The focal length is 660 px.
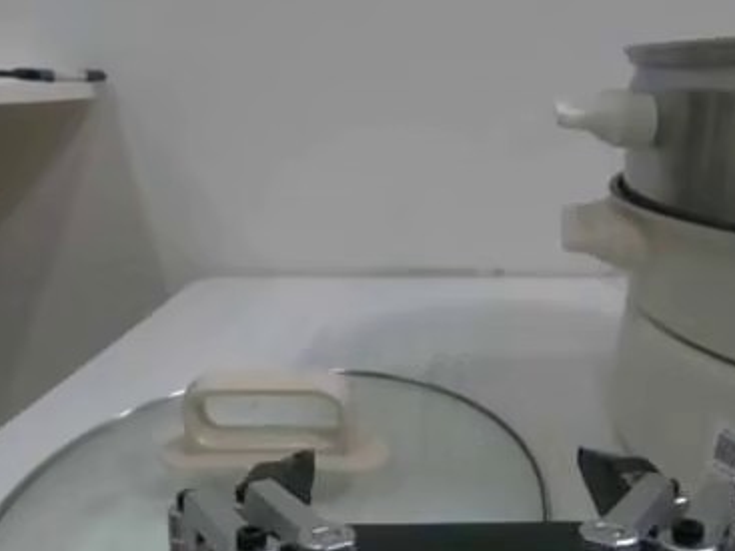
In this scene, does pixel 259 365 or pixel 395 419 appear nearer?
pixel 395 419

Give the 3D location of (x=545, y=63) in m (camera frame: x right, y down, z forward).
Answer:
(0.172, -0.203, 0.630)

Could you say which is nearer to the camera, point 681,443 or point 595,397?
point 681,443

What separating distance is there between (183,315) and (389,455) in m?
0.321

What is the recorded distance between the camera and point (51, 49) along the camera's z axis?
28.10 inches

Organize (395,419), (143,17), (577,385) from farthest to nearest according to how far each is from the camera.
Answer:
(143,17) > (577,385) > (395,419)

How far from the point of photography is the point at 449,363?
497 millimetres

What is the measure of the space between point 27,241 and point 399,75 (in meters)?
0.465

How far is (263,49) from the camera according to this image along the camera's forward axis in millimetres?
676

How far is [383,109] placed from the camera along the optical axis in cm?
67.1

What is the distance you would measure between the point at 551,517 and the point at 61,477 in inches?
10.79

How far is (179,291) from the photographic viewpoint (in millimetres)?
768

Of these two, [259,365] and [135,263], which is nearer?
[259,365]

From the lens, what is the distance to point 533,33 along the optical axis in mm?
624

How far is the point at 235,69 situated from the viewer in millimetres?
686

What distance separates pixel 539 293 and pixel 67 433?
0.423 metres

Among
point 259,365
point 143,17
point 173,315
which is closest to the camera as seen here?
point 259,365

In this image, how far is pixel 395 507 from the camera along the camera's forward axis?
0.333 meters

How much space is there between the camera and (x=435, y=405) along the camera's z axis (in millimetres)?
427

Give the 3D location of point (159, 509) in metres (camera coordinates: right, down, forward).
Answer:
(-0.108, 0.123, 0.347)

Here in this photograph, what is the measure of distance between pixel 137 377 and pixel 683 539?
0.439m

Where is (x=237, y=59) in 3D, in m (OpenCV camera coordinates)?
(-0.129, -0.217, 0.683)

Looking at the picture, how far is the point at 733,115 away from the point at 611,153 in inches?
16.27
